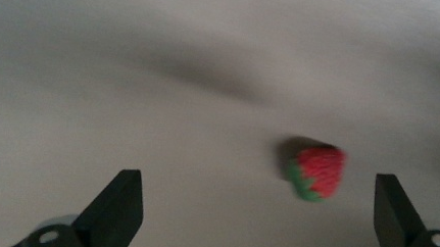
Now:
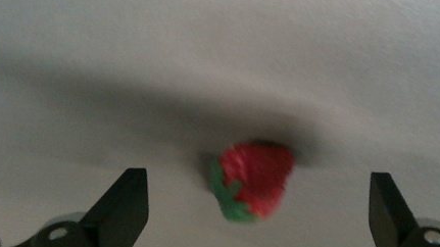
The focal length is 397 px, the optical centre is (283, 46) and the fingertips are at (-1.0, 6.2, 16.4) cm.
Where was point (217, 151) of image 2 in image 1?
[291, 148]
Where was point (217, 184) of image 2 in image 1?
[294, 175]
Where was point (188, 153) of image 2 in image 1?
[270, 149]
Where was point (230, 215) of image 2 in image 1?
[302, 195]
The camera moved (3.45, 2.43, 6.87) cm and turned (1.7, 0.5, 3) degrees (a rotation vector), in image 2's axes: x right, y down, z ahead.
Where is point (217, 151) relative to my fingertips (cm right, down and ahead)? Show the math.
Match in image 1: (291, 148)
Lens distortion: small
With the camera's turn undone = (291, 148) rotated by (-1.7, -0.5, -3) degrees = (293, 160)
Shift in x = 293 − 217 = 76 px
Pixels from centre = 293 − 283 = 10 px
Depth = (focal length × move right − pixels from centre × move ahead) / shift = (397 × 3.45 − 10 × 6.87) / 76 = (1369.65 − 68.7) / 76 = 1300.95 / 76 = 17.1 cm
Right of the camera = (x − centre x) × depth / focal length = (217 − 283) × 17.1 / 397 = -2.8 cm
Down from the camera = (y − centre y) × depth / focal length = (151 − 46) × 17.1 / 397 = 4.5 cm
From the fingertips = (right, down, depth) − fingertips = (-2.8, 4.5, 17.1) − (-1.0, 6.2, 16.4) = (-1.8, -1.7, 0.7) cm
Is that point where the fingertips would close? maybe
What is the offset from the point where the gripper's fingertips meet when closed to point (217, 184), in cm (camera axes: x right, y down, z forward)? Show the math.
Match in image 1: (294, 175)
Lens distortion: small
With the camera's turn undone = (294, 175) rotated by (-1.7, -0.5, -3) degrees = (298, 187)
Shift in x = 298 − 217 = 81 px
Pixels from centre = 298 − 283 = 15 px
Depth = (focal length × move right − pixels from centre × move ahead) / shift = (397 × 3.45 − 15 × 6.87) / 81 = (1369.65 − 103.05) / 81 = 1266.6 / 81 = 15.6 cm
Right of the camera = (x − centre x) × depth / focal length = (217 − 283) × 15.6 / 397 = -2.6 cm
Down from the camera = (y − centre y) × depth / focal length = (184 − 46) × 15.6 / 397 = 5.4 cm
From the fingertips = (right, down, depth) − fingertips = (-2.6, 5.4, 15.6) − (-1.0, 6.2, 16.4) = (-1.6, -0.8, -0.8) cm
Is that point where the fingertips would close? yes
